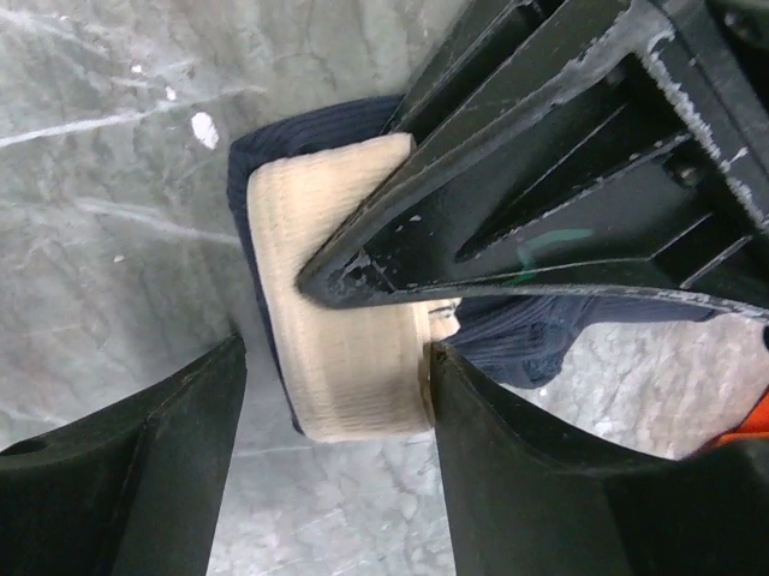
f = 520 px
fingertips to the navy cloth at pixel column 518, row 333 along approach axis: 0.007 metres
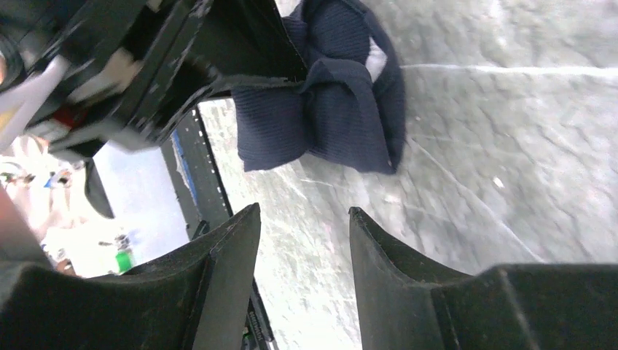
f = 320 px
fingertips to the navy cloth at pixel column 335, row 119 along approach axis: 0.063 metres
